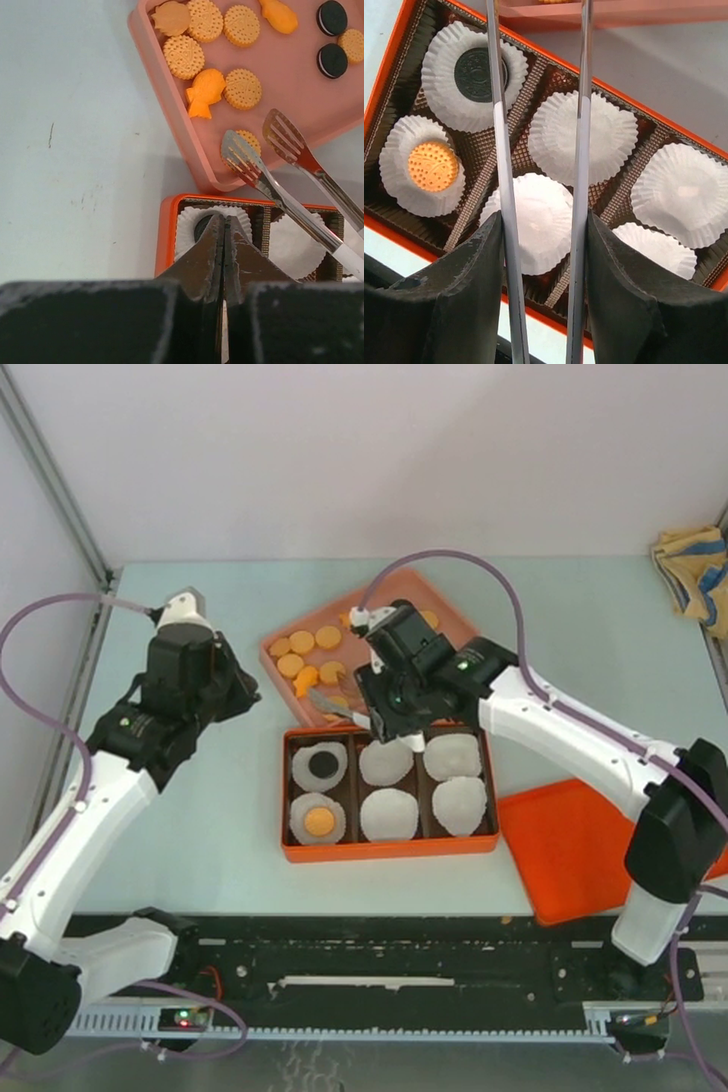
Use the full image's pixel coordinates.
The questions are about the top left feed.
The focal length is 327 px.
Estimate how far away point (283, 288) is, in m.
0.033
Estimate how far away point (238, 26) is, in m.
0.387
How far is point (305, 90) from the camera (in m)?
0.434
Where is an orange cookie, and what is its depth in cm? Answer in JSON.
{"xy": [249, 139], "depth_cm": 37.8}
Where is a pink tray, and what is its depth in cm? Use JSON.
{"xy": [330, 99], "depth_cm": 44.9}
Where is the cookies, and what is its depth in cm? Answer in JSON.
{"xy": [243, 87], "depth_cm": 38.2}
